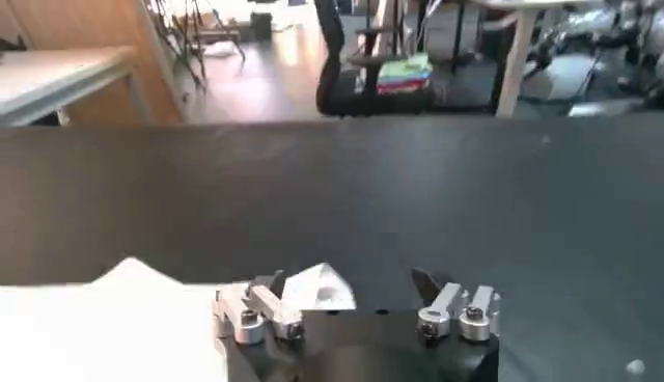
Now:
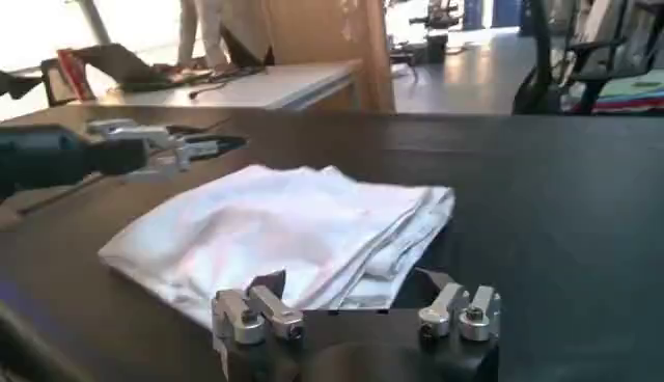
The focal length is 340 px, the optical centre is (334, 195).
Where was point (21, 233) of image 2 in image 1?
out of view
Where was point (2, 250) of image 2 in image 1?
out of view
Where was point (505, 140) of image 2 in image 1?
[221, 159]
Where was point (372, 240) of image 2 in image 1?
out of view
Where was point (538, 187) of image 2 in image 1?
[220, 224]
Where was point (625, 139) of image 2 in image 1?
[326, 148]
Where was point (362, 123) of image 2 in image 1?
[78, 144]
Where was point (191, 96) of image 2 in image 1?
out of view
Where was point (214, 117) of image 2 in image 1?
out of view
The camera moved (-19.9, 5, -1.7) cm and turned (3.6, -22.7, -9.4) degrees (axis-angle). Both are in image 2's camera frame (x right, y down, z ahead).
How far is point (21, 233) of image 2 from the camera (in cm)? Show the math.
In image 1: out of view, so can't triangulate
Depth by eye ≈ 45.2 cm
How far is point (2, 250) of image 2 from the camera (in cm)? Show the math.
In image 1: out of view, so can't triangulate
Depth by eye ≈ 41.7 cm
